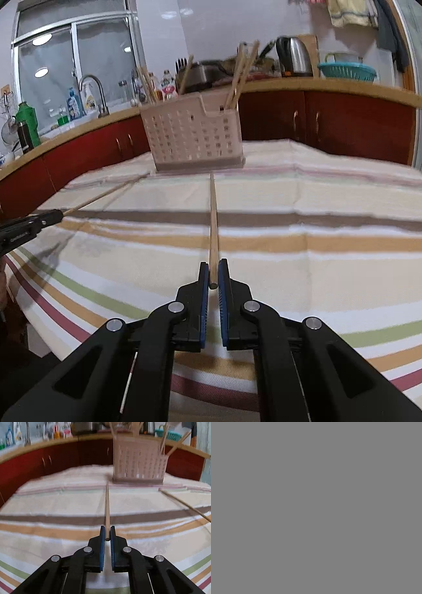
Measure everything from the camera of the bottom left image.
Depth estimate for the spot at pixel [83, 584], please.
From the viewpoint of this photo, the spot at pixel [83, 584] is 0.047 m away.
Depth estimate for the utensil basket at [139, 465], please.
From the viewpoint of this photo, the utensil basket at [139, 465] is 0.283 m away.
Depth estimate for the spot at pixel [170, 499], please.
From the viewpoint of this photo, the spot at pixel [170, 499] is 0.254 m away.
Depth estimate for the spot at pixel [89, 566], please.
From the viewpoint of this photo, the spot at pixel [89, 566] is 0.064 m away.
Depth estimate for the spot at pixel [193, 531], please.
From the viewpoint of this photo, the spot at pixel [193, 531] is 0.157 m away.
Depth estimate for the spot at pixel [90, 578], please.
From the viewpoint of this photo, the spot at pixel [90, 578] is 0.112 m away.
